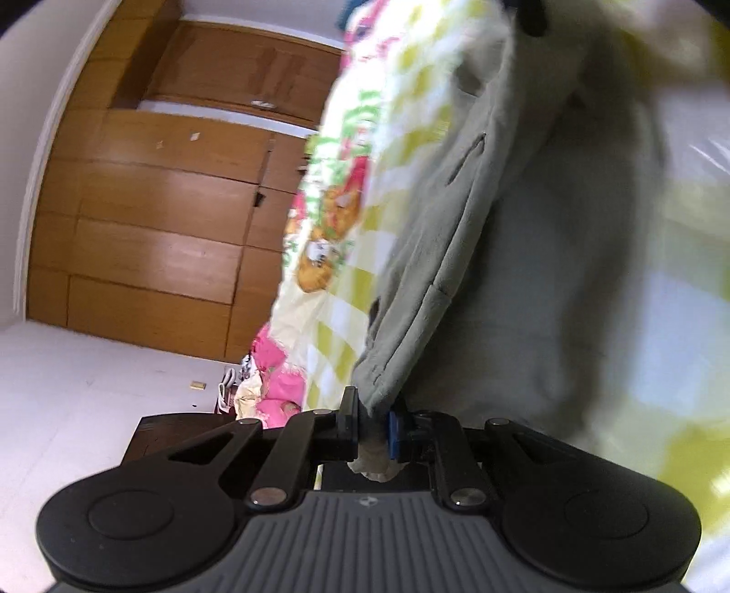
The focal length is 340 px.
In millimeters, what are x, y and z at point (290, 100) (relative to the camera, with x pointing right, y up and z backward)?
(-668, 1855, -2476)

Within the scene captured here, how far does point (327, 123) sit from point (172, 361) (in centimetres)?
186.6

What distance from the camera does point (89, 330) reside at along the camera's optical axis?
75.02 inches

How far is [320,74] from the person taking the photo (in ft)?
8.175

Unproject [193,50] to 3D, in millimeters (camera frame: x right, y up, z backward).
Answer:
(-1553, 2351, -2037)

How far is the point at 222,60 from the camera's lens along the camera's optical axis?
2167 millimetres

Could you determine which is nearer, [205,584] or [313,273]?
[205,584]

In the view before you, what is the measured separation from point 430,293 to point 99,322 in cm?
268.0

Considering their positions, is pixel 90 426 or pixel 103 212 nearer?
pixel 90 426

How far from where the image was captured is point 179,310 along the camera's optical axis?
83.36 inches

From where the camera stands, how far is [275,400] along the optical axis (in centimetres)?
84.9

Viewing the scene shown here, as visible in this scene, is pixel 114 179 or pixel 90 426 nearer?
pixel 90 426

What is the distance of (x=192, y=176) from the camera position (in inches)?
76.08

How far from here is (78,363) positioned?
1.529 metres

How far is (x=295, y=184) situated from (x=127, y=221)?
48.57 inches

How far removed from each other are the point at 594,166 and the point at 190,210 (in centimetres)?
233.9

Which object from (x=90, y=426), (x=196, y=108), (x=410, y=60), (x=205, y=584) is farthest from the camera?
(x=196, y=108)

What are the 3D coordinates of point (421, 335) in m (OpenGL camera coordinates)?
(0.020, -0.008, -0.122)

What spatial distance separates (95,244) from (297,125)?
190.1 cm

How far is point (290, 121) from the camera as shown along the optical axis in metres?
2.534

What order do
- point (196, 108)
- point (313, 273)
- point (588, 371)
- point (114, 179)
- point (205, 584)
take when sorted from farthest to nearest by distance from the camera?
point (196, 108) > point (114, 179) > point (313, 273) > point (588, 371) > point (205, 584)

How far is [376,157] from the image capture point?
56.7cm

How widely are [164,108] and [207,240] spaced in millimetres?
1434
